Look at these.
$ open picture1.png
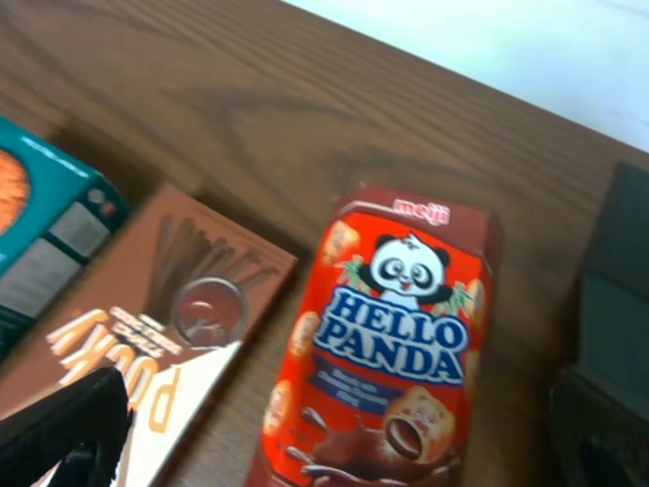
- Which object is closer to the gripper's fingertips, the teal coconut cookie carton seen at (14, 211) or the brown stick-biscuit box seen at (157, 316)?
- The brown stick-biscuit box.
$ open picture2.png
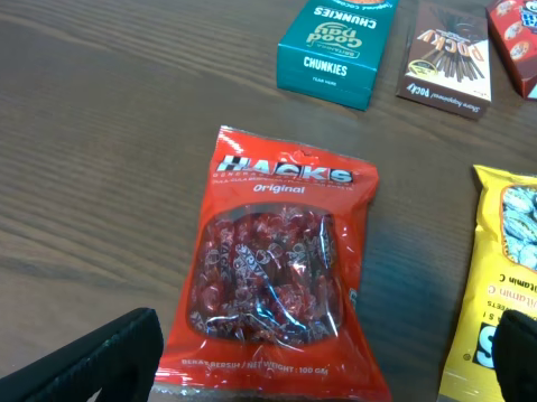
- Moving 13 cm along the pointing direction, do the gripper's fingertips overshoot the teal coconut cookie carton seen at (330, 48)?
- No.
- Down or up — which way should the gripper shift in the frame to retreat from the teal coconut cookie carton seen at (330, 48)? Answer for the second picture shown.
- Down.
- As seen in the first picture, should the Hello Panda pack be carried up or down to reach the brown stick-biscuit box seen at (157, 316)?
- Up.
